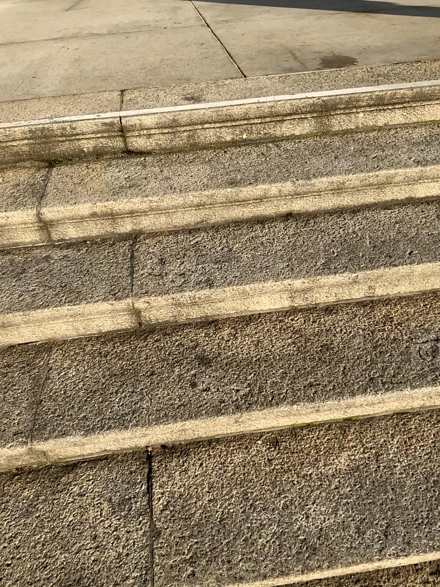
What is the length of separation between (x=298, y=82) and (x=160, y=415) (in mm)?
1341

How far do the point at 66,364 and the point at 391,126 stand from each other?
137 centimetres

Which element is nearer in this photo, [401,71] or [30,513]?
[30,513]

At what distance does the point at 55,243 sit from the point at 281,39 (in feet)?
5.54

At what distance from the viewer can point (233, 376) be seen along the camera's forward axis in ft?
4.02

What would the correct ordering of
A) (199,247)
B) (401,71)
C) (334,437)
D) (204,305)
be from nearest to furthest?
(334,437)
(204,305)
(199,247)
(401,71)

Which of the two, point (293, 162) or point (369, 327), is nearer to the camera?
point (369, 327)

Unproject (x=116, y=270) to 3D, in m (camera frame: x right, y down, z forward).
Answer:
(-0.29, -0.05, 1.39)

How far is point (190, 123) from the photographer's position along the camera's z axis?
64.8 inches

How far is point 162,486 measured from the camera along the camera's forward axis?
1.14 metres

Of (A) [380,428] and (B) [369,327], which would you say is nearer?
(A) [380,428]

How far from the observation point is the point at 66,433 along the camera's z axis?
111 cm

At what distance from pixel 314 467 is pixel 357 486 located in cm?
10

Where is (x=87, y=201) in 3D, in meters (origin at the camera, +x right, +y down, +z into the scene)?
(-0.40, -0.26, 1.46)

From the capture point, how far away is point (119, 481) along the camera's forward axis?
1.16 m

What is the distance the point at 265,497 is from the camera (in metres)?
1.10

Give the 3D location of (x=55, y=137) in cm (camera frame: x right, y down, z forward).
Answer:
(-55, -50, 162)

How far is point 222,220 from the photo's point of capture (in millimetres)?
1530

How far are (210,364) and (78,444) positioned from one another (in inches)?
14.7

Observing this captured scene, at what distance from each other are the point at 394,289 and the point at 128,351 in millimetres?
778

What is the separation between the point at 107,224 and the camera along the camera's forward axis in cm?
150

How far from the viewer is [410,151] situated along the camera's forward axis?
1623 mm

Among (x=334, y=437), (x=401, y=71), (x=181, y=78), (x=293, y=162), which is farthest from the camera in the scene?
(x=181, y=78)
